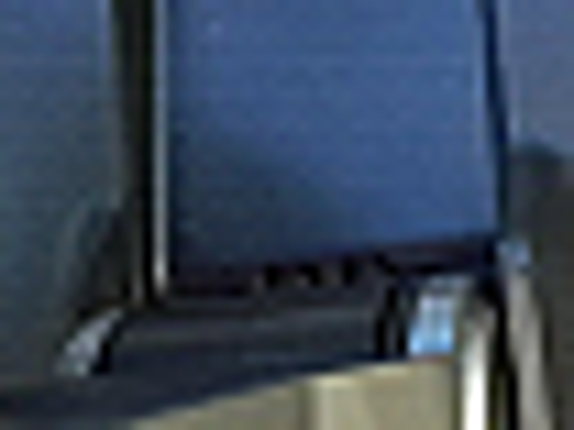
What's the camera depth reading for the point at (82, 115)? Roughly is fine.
That's 54 cm.
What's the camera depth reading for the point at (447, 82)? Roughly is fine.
That's 47 cm.
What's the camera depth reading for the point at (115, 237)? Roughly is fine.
That's 53 cm.
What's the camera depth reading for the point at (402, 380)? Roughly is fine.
That's 33 cm.
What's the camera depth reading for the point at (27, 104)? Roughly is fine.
That's 55 cm.
